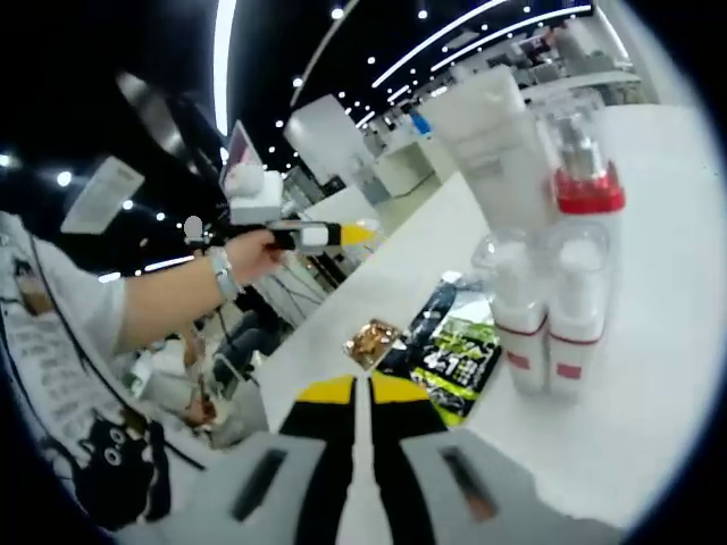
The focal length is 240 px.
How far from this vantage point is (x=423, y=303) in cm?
28.9

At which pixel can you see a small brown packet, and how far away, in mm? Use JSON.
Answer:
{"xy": [369, 341], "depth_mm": 292}

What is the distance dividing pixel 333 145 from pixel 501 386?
14.074 ft

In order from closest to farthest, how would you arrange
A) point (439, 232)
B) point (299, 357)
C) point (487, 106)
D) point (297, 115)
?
point (487, 106) < point (299, 357) < point (439, 232) < point (297, 115)

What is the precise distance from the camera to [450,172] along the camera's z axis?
8.256ft

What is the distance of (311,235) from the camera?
0.282 m

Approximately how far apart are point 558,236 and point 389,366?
208 millimetres

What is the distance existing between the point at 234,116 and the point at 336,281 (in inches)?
141.16

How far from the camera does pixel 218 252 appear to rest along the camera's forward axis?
0.834 feet

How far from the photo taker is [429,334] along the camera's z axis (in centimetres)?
23.8

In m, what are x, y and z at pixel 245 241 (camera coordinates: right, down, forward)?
(-0.146, -0.037, 0.266)

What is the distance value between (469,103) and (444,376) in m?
0.203

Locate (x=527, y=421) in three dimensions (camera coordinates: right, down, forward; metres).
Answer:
(0.114, 0.105, 0.111)

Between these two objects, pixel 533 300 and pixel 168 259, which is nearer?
pixel 533 300

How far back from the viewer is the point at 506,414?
0.417 feet

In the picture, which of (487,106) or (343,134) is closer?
(487,106)

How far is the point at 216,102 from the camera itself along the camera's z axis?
5.788ft

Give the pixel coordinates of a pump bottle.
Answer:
[585,169]

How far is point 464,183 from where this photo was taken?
20.35 inches
